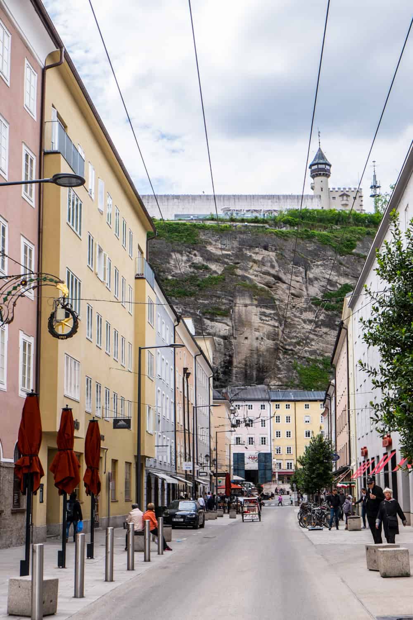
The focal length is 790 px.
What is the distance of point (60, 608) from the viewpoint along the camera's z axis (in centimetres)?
1065

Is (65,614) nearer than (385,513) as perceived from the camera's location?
Yes

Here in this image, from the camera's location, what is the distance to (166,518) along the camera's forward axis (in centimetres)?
3638

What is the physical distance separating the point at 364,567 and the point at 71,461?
259 inches

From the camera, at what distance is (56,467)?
16859 mm

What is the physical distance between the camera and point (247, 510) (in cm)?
4691

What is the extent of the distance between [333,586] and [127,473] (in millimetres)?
28127

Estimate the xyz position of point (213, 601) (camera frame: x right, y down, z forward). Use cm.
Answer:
(10, 422, 1140)

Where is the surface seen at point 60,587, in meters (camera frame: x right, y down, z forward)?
(-2.41, 4.58, 12.99)

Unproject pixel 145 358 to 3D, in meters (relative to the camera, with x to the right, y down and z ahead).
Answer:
(-3.35, 2.71, 43.59)

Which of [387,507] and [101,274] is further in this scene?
[101,274]

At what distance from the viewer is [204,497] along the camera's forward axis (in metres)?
65.1

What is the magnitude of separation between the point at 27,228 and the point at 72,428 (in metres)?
9.10

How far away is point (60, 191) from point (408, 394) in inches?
548

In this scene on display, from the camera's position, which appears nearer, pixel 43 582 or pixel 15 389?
pixel 43 582

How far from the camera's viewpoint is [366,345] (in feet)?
160

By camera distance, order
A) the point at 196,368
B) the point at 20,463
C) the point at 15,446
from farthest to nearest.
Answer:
the point at 196,368 → the point at 15,446 → the point at 20,463

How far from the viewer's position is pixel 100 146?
1377 inches

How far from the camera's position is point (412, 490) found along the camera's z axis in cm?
3328

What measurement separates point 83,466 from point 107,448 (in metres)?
3.99

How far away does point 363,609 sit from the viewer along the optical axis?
34.2 feet

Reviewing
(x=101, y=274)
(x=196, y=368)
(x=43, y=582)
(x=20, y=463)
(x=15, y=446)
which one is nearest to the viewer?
(x=43, y=582)

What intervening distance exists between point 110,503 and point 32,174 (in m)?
15.5
